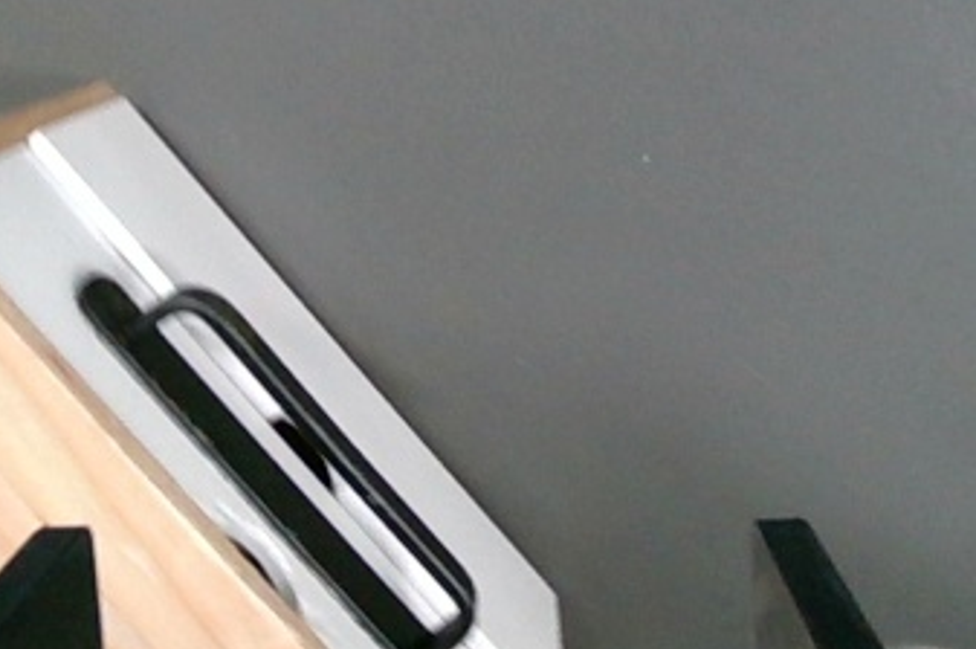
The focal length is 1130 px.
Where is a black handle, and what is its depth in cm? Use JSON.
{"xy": [131, 331], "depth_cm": 37.7}
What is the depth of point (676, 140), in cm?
53.2
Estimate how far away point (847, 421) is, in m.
0.56
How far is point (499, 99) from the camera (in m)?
0.53
